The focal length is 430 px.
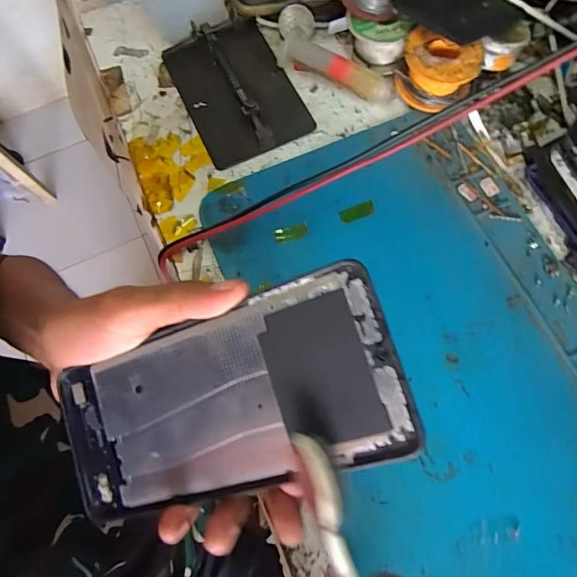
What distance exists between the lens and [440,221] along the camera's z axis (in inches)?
11.23

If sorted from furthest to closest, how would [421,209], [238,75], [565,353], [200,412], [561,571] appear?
[238,75] > [421,209] > [565,353] > [561,571] > [200,412]

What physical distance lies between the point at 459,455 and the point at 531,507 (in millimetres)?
44

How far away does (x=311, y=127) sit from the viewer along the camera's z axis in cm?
31.1

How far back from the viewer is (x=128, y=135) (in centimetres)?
31.5

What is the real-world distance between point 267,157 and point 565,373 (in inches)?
9.21

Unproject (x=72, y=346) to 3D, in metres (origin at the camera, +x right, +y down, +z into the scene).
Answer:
(-0.095, 0.025, 0.187)

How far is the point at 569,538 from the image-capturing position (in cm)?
22.4

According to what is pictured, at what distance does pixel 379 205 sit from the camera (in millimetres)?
288

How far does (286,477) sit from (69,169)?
155.4 centimetres

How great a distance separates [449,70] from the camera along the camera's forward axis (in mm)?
282

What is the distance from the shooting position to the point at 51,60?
136.9 centimetres

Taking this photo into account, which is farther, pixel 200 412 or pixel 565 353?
pixel 565 353

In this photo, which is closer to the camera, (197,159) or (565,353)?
(565,353)

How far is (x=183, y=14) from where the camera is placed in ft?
1.077

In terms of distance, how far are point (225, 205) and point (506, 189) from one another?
0.628 feet

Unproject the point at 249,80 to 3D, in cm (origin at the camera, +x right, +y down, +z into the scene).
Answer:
(-2.9, -15.8, 32.2)

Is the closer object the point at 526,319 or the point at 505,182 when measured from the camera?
the point at 526,319

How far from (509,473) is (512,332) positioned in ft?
0.261

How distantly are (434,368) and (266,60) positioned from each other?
0.260 meters

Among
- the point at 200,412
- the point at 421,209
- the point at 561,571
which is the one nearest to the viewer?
the point at 200,412

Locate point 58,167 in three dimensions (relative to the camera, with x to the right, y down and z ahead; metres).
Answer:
(-0.776, -0.409, 1.438)

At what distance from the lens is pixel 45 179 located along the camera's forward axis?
1.448 m
